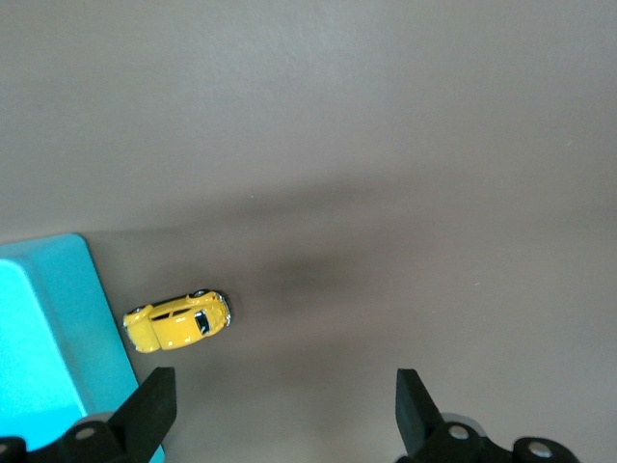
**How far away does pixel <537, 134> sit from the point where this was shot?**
About 37.3 centimetres from the camera.

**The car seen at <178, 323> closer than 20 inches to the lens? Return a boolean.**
true

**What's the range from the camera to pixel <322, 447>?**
47.2 centimetres.

